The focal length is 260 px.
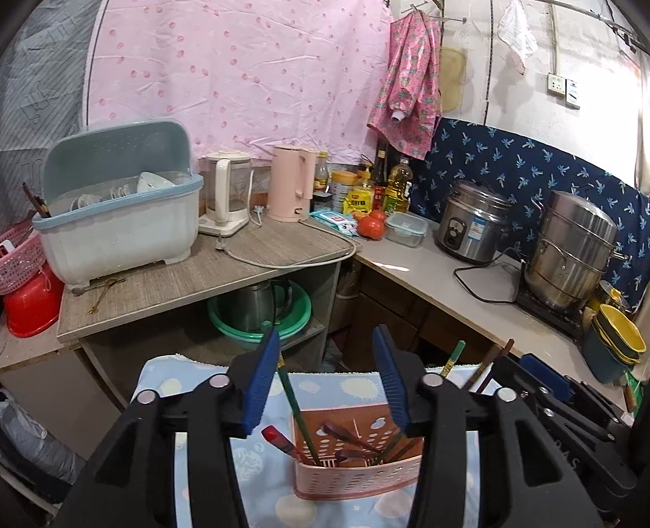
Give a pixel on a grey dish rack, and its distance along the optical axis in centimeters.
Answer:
(115, 218), 36.5 centimeters

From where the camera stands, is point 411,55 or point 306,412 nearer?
point 306,412

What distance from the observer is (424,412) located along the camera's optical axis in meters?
0.066

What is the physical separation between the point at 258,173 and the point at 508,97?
1170mm

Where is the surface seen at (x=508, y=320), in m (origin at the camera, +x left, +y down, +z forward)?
(-0.493, 0.153, 0.554)

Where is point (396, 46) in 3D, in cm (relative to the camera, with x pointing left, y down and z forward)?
(-33.1, -100.4, 84.5)

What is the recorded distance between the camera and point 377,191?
107.2 centimetres

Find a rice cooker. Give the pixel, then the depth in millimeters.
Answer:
(472,226), 763 millimeters

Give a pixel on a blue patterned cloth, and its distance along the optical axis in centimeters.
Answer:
(190, 375), 34.3 centimeters

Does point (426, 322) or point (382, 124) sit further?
point (382, 124)

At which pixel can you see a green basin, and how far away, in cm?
(297, 314), 83.7 cm

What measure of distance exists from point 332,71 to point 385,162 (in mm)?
459

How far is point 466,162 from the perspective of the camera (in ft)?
3.160

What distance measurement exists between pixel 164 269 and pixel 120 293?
125 mm

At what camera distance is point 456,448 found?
4.7 centimetres

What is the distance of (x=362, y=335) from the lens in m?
1.022

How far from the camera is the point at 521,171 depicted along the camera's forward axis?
2.547 feet

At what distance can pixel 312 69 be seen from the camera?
0.764 m

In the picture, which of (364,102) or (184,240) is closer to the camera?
(184,240)

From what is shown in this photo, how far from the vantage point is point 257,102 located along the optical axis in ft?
2.310

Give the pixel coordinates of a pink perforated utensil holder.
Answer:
(358, 466)

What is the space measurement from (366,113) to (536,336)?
43.25 inches

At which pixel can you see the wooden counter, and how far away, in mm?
[199,277], 503 mm
